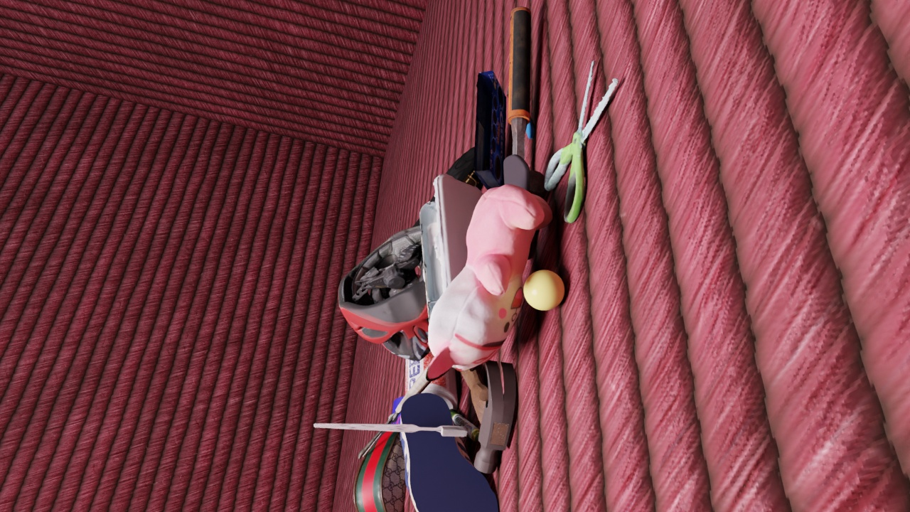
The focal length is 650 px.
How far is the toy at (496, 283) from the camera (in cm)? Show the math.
Edges: (516, 186), (435, 378)
Real size parallel to the image plane ~ 21.9 cm
Size in the image = sqrt((516 - 435)**2 + (378 - 186)**2) = 208 px
Depth = focal length * real size / size in the image = 650 * 21.9 / 208 = 68.4 cm
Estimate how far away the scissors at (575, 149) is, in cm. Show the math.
Edges: (613, 78), (570, 223)
Real size parallel to the image plane ~ 15.6 cm
Size in the image = sqrt((613 - 570)**2 + (223 - 78)**2) = 151 px
Depth = focal length * real size / size in the image = 650 * 15.6 / 151 = 67.2 cm
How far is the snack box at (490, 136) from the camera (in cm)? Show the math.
Edges: (492, 70), (488, 188)
Real size parallel to the image plane ~ 16.9 cm
Size in the image = sqrt((492 - 488)**2 + (188 - 70)**2) = 118 px
Depth = focal length * real size / size in the image = 650 * 16.9 / 118 = 93.1 cm
